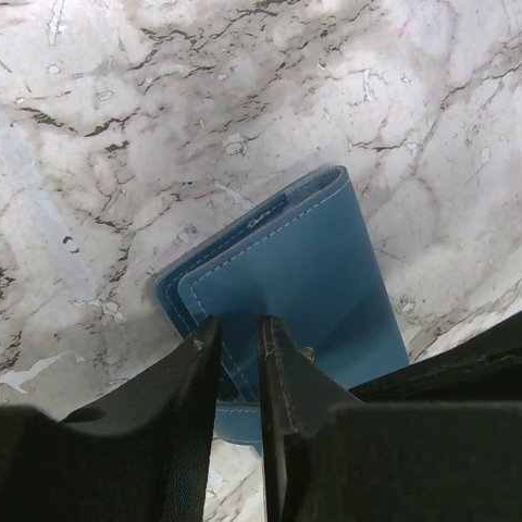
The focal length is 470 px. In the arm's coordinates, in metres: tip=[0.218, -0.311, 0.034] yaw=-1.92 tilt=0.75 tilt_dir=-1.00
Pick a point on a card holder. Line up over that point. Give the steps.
Card holder: at (287, 266)
Where the gripper would land: (232, 320)
Offset right in the picture ≈ 0.021 m
Offset up in the picture ≈ 0.016 m
Picture right, in the arm's axes = (cos(yaw), sin(yaw)) = (cos(-1.92), sin(-1.92)) = (-0.342, -0.940)
Picture up, in the arm's axes = (-sin(yaw), cos(yaw)) = (0.940, -0.342)
Move = offset right × picture right + offset up × picture up = 0.021 × (-0.342, -0.940) + 0.016 × (0.940, -0.342) = (0.008, -0.025) m
Target = tip + move = (0.218, -0.311) + (0.008, -0.025) = (0.226, -0.336) m
Length of the move = √(0.008² + (-0.025)²) = 0.026 m
Lined up before the move (within 0.02 m)? 0.026 ≥ 0.02, so no
